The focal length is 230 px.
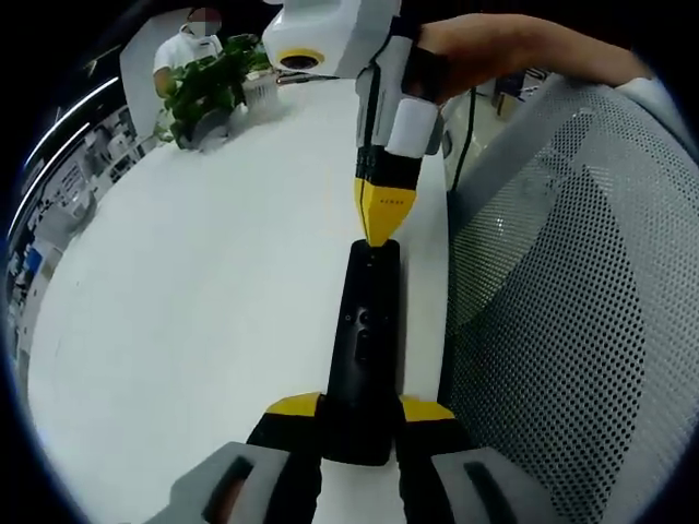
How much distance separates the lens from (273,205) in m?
0.220

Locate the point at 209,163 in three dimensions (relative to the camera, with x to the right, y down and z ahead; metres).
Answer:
(-0.277, -0.212, 0.311)

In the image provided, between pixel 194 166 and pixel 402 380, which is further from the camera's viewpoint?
pixel 194 166

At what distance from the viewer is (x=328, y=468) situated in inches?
3.76

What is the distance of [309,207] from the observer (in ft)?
0.705

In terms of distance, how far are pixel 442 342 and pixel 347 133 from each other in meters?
0.352

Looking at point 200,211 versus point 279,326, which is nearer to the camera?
point 279,326

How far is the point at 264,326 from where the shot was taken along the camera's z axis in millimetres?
146

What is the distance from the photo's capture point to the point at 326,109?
0.447m

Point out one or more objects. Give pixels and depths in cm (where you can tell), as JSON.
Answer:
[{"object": "white desk", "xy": [197, 328], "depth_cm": 14.3}, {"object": "potted plant", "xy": [208, 87]}]

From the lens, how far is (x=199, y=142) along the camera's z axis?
0.347m

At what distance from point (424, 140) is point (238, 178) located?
0.268m

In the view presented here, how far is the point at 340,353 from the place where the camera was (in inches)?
4.73

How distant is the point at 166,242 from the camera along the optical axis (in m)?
0.198

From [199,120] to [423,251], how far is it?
520 mm

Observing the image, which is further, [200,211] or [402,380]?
[200,211]

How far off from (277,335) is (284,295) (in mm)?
31

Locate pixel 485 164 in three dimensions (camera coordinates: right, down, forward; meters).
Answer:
(0.124, -0.116, 0.187)
